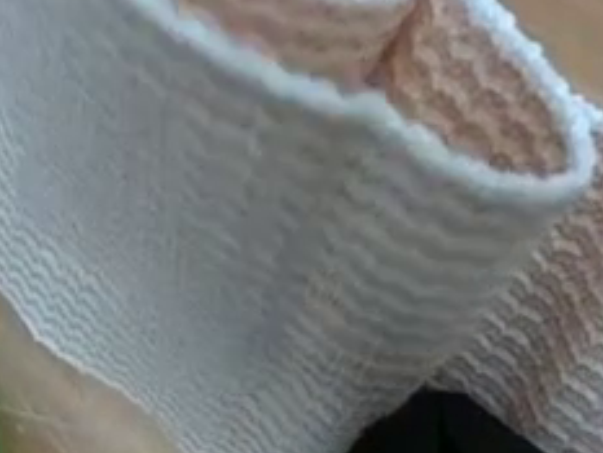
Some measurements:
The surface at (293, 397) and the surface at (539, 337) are 3.8 cm apart.
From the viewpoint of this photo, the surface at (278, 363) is 11.3 cm away.
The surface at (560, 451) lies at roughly 9.3 cm from the camera.
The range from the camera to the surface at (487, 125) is 8.7 cm.
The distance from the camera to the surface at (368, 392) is 10.8 cm.
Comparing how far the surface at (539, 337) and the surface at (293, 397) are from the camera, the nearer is the surface at (539, 337).
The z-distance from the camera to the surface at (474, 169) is 8.7 cm.
